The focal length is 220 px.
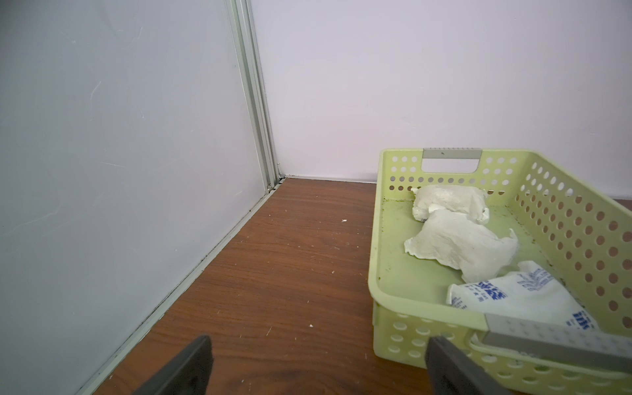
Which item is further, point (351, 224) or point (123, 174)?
point (351, 224)

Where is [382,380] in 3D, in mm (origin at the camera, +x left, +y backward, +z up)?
(-53, -178, -126)

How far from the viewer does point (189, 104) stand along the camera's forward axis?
33.2 centimetres

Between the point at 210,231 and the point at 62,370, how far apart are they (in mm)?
210

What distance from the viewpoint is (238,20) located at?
40.8 centimetres

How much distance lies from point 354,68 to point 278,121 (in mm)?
192

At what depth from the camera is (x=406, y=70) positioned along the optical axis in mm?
390

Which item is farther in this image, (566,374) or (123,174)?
(123,174)

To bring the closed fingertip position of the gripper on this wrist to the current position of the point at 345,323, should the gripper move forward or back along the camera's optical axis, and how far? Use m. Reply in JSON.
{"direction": "forward", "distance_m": 0.125}

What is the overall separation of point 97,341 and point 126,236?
0.346 ft

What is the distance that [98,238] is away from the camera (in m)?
0.24

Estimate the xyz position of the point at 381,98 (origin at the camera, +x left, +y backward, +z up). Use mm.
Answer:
(-124, -423, 204)

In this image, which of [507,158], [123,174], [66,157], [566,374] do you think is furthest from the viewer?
[507,158]

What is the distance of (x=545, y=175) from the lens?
11.29 inches

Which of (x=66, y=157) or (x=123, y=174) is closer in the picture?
(x=66, y=157)

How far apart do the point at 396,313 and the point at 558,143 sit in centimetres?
45.4

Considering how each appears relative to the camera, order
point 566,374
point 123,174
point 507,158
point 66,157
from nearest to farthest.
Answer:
point 566,374
point 66,157
point 123,174
point 507,158

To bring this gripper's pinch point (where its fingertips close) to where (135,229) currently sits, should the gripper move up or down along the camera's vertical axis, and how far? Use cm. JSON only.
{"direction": "up", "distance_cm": 3.1}

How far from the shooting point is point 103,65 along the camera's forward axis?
0.23 m

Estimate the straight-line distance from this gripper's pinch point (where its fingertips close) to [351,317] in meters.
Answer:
0.14

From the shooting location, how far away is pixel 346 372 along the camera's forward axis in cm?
18.4

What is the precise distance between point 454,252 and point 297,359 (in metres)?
0.20

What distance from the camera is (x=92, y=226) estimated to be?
230 mm

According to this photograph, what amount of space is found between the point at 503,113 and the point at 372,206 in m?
0.26

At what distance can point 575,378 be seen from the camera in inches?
5.31

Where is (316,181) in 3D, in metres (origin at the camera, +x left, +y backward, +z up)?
(0.000, -0.485, 0.062)

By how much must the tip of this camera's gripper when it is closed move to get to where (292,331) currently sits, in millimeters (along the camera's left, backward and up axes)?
(24, -121, -58)
